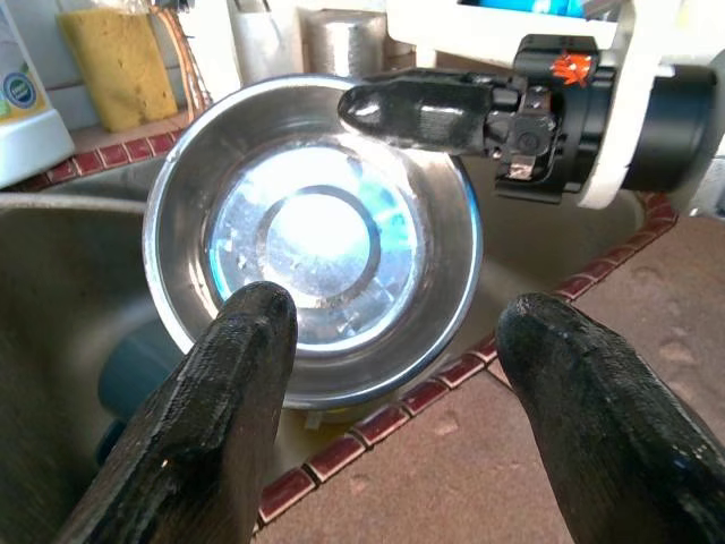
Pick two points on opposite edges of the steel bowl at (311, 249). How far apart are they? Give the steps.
True size ≈ 15.2 cm
Opposite edges: (174, 146), (442, 348)
Size in pixels = sqrt((442 - 174)^2 + (348 - 146)^2) = 336 px
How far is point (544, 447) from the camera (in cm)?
8.3
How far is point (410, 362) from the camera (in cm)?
20.3
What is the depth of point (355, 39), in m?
0.464
